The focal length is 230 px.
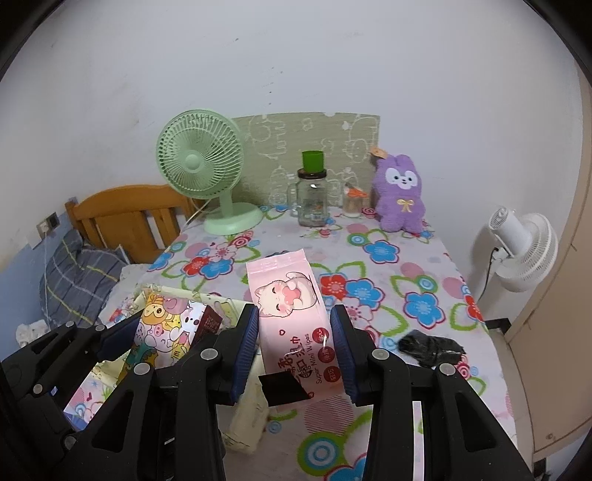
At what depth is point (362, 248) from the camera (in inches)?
19.19

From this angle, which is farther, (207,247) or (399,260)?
(207,247)

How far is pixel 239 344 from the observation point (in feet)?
0.277

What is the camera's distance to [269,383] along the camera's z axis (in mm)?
99

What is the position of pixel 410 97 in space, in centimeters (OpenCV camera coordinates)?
(31.7, -42.6, 45.5)

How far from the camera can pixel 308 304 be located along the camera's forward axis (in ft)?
0.401

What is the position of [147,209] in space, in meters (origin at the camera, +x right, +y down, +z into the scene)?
(-0.560, -0.167, 0.727)

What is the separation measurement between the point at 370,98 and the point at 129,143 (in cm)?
82.4

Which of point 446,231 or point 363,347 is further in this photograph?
point 446,231

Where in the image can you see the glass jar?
(313, 200)

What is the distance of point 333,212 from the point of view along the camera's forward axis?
641 mm

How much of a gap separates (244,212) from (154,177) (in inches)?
15.91

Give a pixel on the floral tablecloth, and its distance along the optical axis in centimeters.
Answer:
(370, 266), 43.4 centimeters

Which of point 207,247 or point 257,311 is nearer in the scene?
point 257,311

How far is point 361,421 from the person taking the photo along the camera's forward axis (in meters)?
0.204

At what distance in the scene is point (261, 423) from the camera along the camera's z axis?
0.612 feet

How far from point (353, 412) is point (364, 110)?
2.148 ft

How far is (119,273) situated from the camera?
0.748 meters

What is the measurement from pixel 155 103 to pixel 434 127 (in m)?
0.868
